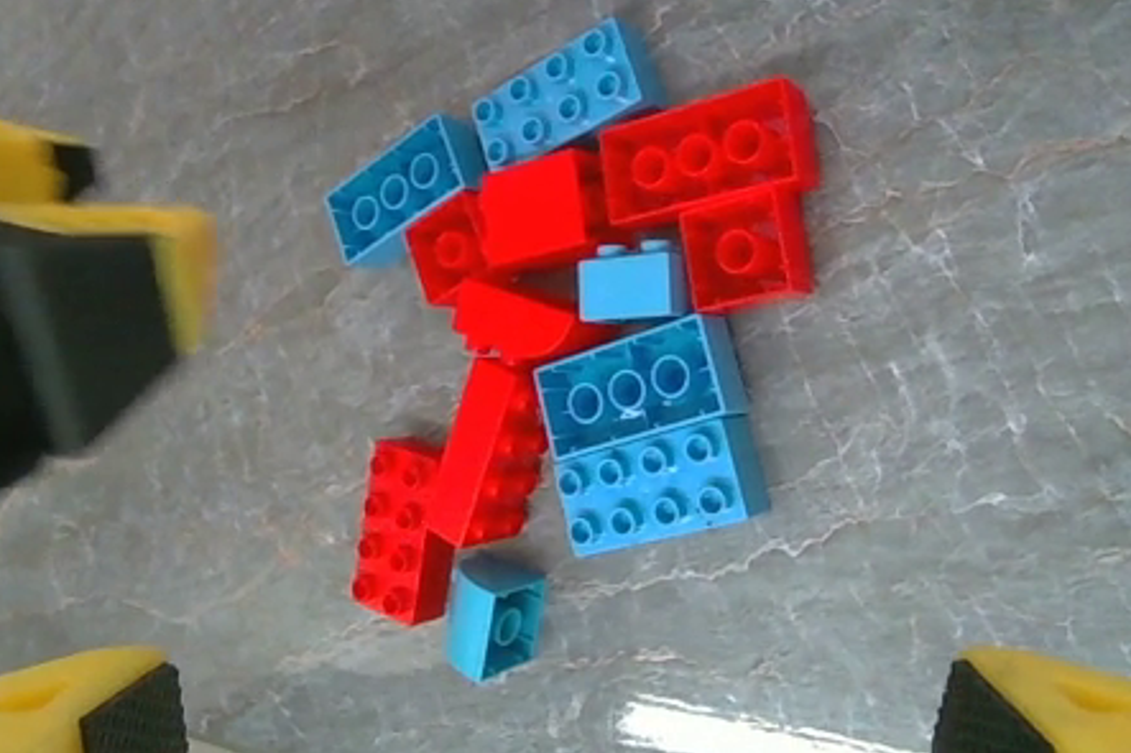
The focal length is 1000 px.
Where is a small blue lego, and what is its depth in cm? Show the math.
Pixel: (591, 82)
Opposite edges: (479, 124), (650, 56)
Size in the image = sqrt((650 - 479)**2 + (124 - 56)**2) = 184 px
Actual size ~ 6.4 cm
Depth = focal length * actual size / size in the image = 1000 * 6.4 / 184 = 34.8 cm
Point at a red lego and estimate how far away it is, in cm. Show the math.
Pixel: (744, 139)
Opposite edges: (607, 176), (813, 129)
Size in the image = sqrt((813 - 607)**2 + (176 - 129)**2) = 211 px
Actual size ~ 6.6 cm
Depth = focal length * actual size / size in the image = 1000 * 6.6 / 211 = 31.3 cm
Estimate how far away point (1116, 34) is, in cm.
26.4
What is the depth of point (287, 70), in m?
0.444
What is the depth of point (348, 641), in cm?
41.0
